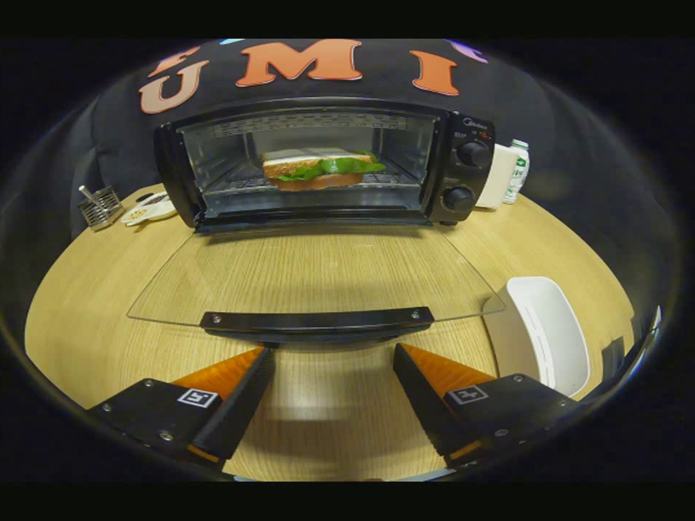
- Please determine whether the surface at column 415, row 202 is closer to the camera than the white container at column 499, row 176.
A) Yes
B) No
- A
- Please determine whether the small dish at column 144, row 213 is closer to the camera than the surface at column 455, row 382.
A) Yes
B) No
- B
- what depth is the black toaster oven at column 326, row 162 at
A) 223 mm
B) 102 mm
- A
